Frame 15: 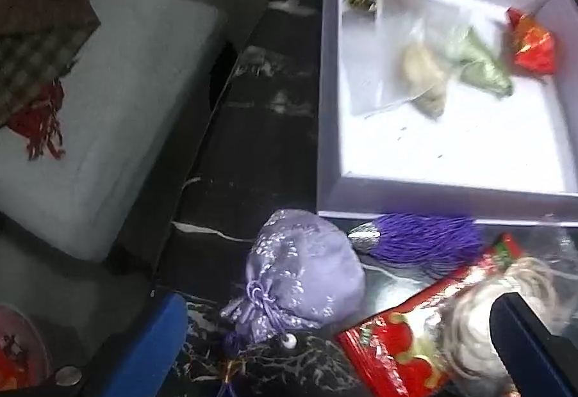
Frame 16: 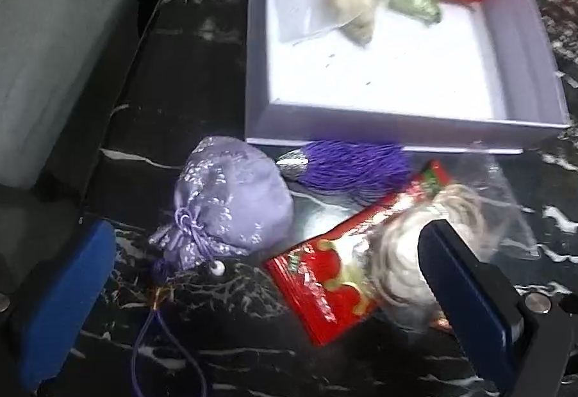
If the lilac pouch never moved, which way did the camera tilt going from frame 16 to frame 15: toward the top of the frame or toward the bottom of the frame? toward the top of the frame
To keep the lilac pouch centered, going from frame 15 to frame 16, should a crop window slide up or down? up
